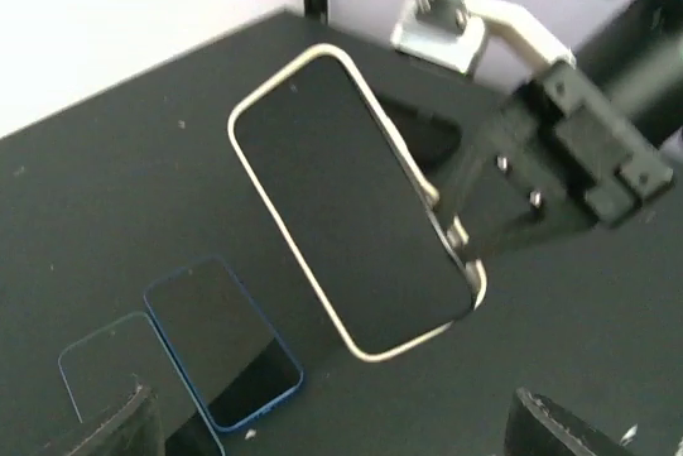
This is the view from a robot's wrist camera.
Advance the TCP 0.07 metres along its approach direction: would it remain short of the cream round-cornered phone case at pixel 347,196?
yes
